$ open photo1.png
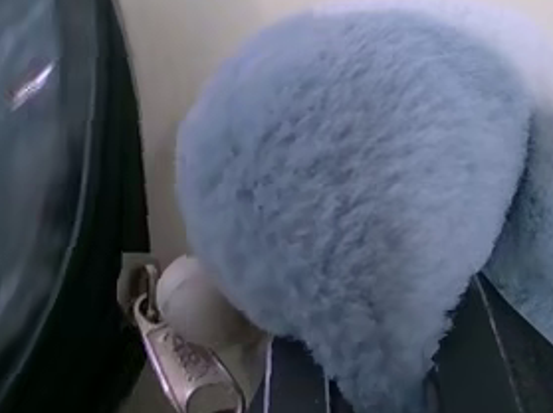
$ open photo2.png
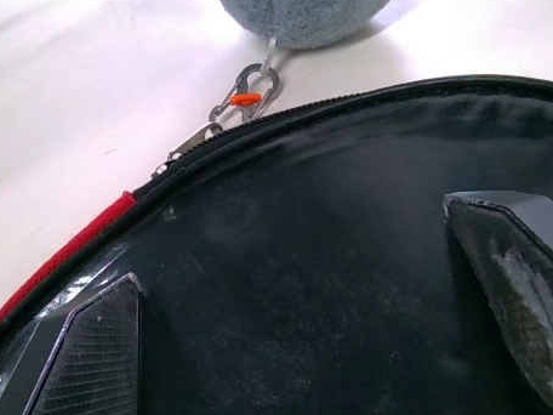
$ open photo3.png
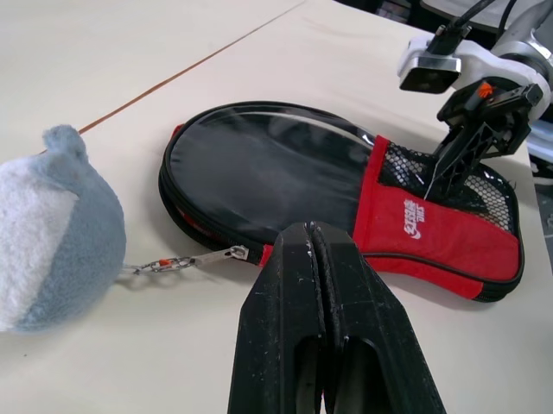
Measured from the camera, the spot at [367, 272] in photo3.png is 7 centimeters away.
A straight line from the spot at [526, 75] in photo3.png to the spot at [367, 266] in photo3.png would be 26 centimeters long.
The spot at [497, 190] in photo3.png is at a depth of 28 centimeters.
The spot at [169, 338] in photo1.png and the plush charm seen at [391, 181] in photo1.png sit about 4 centimeters from each other.
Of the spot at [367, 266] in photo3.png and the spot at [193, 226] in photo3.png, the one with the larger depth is the spot at [193, 226] in photo3.png.
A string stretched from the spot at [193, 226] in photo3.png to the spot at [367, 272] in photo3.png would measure 15 centimeters.
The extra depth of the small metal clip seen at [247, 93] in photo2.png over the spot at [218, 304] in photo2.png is 5 centimeters.
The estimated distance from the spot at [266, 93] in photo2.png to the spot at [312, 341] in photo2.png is 9 centimeters.
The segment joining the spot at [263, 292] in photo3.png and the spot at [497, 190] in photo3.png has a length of 28 centimeters.
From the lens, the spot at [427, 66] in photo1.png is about 8 centimeters away.
